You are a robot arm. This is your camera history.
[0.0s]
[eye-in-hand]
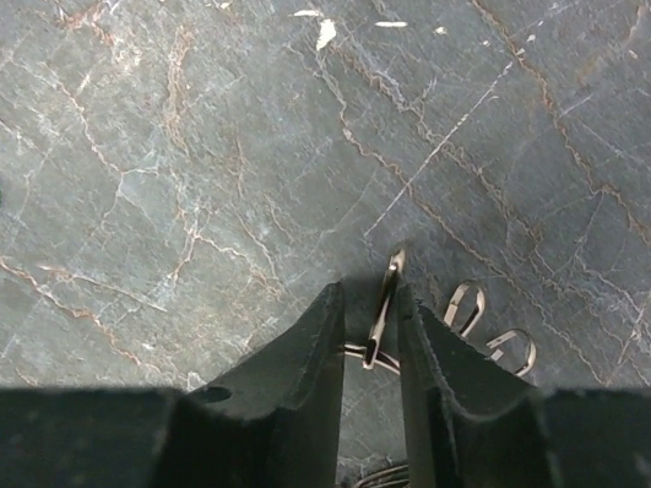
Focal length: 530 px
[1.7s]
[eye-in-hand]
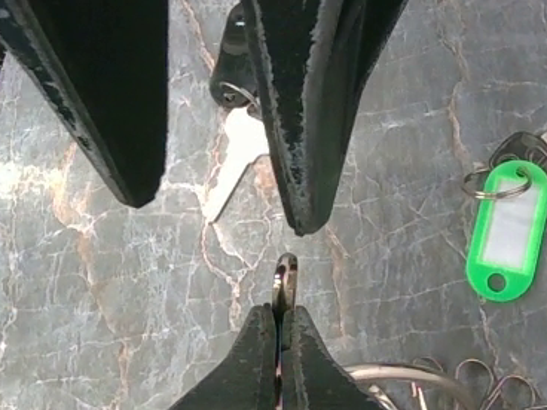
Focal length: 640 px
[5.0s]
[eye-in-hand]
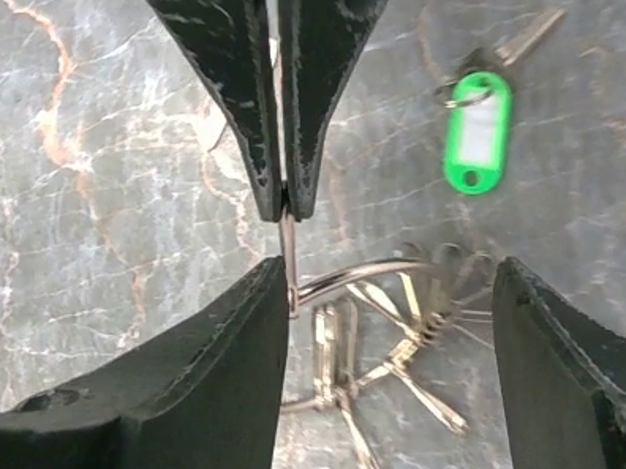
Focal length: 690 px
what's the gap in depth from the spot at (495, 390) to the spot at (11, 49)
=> 5.7 centimetres
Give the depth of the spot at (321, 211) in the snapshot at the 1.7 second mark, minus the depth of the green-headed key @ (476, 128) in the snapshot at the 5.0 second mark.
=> -13.9 centimetres
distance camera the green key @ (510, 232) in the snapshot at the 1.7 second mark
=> 21.3 centimetres
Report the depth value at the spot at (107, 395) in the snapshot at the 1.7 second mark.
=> 23.8 centimetres
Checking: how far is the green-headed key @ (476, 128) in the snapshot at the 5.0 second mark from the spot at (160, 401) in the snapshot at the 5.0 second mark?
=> 20.8 centimetres
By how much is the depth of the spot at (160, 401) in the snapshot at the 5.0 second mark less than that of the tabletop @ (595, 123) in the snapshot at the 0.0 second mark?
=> 6.3 centimetres
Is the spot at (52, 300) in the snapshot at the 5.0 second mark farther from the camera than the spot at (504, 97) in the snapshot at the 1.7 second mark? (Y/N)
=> Y
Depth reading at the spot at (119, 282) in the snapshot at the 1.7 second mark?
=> 25.0 centimetres
